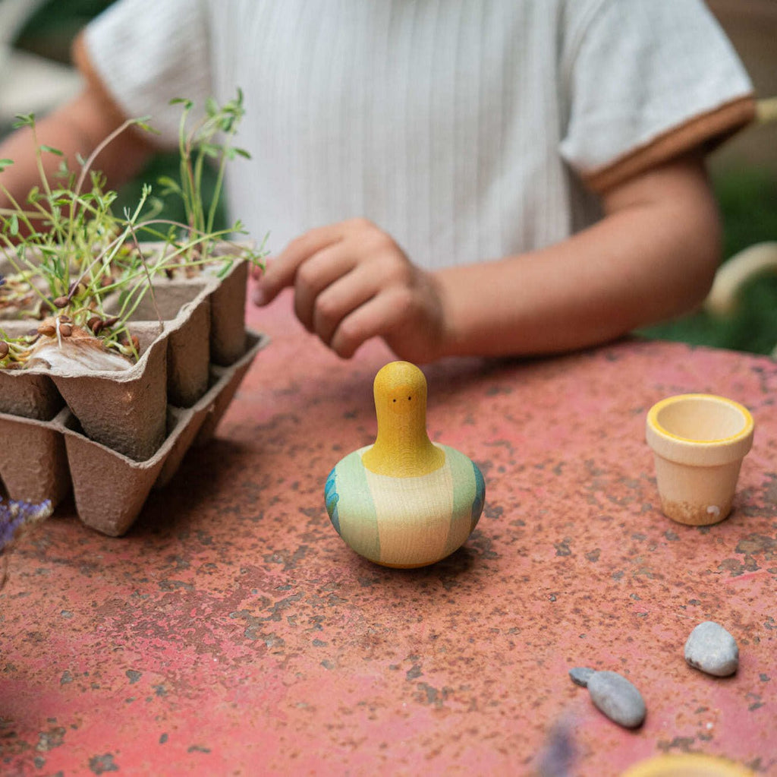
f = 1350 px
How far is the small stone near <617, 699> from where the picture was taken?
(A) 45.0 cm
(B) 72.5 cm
(A) 45.0 cm
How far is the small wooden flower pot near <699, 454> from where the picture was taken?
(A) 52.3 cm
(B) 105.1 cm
(A) 52.3 cm
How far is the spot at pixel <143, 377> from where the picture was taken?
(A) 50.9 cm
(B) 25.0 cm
(A) 50.9 cm
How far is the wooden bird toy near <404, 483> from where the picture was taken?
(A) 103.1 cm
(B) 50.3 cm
(B) 50.3 cm
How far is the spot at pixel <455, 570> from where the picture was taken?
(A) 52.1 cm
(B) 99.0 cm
(A) 52.1 cm
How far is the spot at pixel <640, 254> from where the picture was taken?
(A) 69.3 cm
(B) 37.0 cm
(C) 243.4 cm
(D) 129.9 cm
(A) 69.3 cm
